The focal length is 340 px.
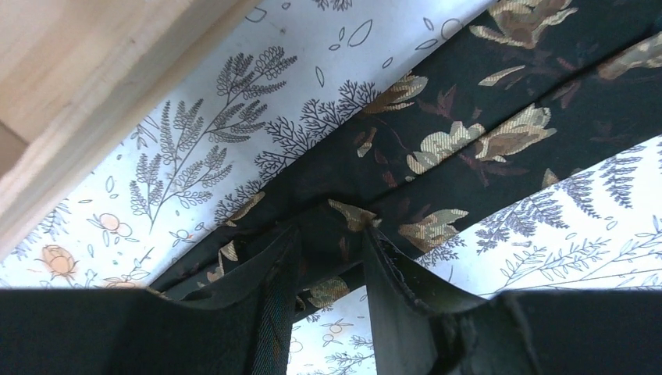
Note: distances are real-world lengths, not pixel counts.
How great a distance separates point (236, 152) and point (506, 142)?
4.32 inches

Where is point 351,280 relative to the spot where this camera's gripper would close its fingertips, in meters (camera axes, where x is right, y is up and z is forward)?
(0.009, -0.025, 0.014)

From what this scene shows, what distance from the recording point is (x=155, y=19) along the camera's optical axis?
0.075m

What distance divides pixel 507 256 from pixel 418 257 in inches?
1.71

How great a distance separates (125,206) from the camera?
160mm

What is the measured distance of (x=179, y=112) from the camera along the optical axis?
5.42 inches

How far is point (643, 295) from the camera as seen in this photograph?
3.3cm

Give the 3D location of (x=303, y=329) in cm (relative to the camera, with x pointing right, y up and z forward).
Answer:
(-1.8, -7.8, 19.2)

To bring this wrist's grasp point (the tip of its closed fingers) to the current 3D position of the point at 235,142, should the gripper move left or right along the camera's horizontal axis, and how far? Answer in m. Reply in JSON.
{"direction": "left", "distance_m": 0.041}

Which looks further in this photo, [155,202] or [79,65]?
[155,202]

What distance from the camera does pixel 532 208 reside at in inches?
5.83

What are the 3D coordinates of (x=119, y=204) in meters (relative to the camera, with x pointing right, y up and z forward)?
(-0.103, -0.006, 0.160)

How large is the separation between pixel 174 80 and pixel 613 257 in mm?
205

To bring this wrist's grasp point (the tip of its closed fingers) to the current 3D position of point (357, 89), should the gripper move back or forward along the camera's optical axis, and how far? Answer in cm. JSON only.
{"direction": "back", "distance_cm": 2.0}

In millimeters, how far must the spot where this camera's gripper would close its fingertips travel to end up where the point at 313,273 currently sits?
24

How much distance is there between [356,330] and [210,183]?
113 millimetres

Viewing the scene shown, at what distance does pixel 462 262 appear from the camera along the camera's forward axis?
16.4 cm

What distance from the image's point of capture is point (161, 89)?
117 mm

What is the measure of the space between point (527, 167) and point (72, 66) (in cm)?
18.1

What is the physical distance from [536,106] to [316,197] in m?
0.093

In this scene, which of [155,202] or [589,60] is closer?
[589,60]

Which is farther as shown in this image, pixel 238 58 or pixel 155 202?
pixel 155 202

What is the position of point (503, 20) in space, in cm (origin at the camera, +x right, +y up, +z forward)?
(5.8, 5.8, 11.4)

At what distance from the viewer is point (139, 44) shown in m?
0.078

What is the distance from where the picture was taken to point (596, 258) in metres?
0.158
